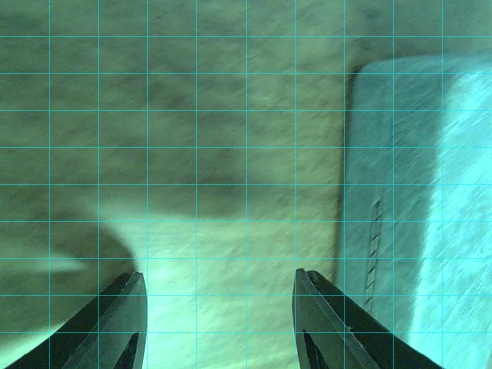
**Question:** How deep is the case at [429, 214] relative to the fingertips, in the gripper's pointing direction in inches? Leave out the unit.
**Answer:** 0.5

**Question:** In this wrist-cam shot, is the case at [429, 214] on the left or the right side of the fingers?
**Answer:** right

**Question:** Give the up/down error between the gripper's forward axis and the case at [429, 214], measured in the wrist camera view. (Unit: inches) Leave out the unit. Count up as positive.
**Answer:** +0.7

